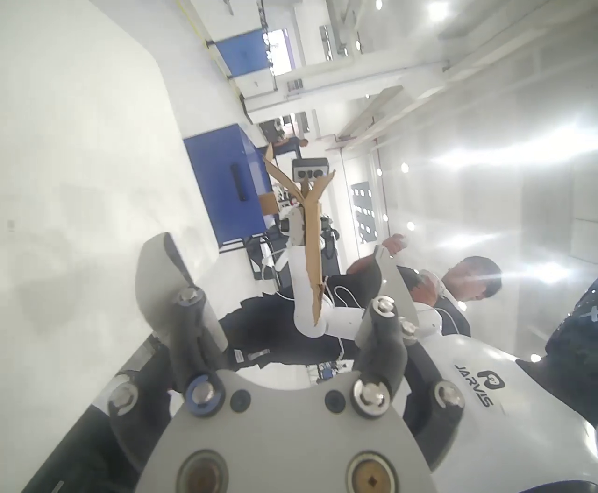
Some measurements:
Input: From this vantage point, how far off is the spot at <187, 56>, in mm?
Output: About 2795 mm.
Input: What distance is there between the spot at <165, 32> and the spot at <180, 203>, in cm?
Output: It's about 303.0 cm.
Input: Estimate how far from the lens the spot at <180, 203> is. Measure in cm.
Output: It's 55.8 cm away.
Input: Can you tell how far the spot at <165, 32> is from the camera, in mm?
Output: Somewhere near 2268 mm.
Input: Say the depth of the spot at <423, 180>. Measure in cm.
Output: It's roughly 569.4 cm from the lens.
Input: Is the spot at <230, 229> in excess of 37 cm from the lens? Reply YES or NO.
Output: YES.
